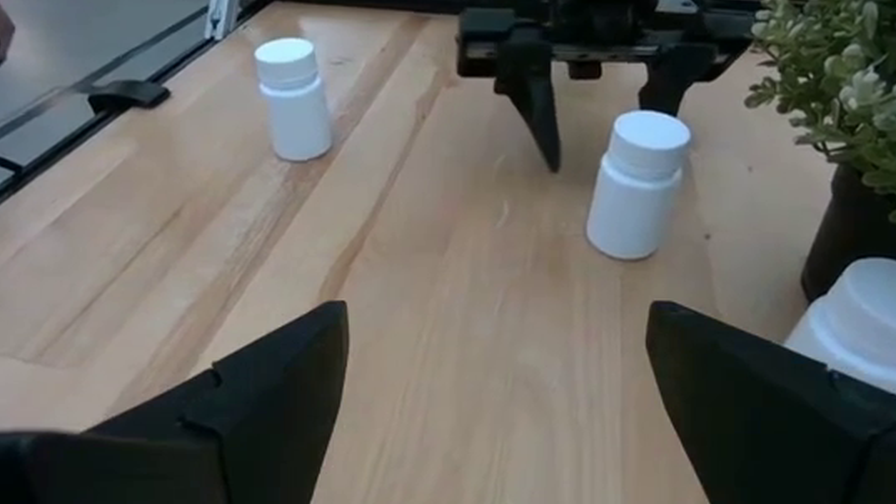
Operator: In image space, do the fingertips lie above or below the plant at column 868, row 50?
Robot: below
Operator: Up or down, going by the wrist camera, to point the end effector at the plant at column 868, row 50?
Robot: up
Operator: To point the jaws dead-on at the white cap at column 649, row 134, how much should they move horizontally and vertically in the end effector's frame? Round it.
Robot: right: 9cm / up: 1cm
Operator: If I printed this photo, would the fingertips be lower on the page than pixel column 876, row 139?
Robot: yes
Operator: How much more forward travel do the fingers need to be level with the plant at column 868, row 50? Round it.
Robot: 9cm
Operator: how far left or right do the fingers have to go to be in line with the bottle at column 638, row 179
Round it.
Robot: right: 8cm
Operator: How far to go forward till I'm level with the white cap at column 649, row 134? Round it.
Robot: 16cm
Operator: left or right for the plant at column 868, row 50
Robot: right
